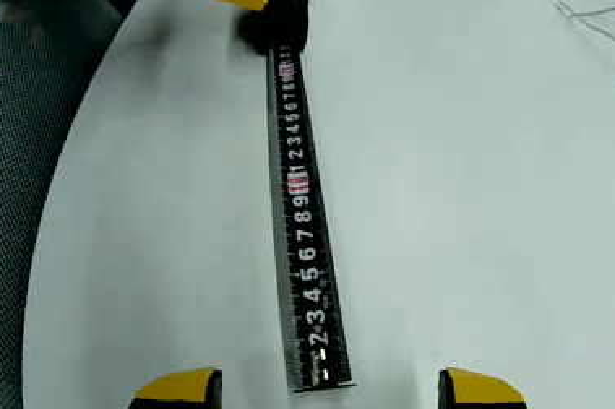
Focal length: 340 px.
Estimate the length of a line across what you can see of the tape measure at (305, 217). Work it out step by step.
Actual size ≈ 2.4 cm
Opposite edges: (275, 222), (325, 214)
Size in the image = sqrt((325 - 275)^2 + (222 - 214)^2) = 51 px
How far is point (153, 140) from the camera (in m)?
0.201
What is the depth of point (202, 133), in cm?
20.2
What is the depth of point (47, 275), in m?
0.154
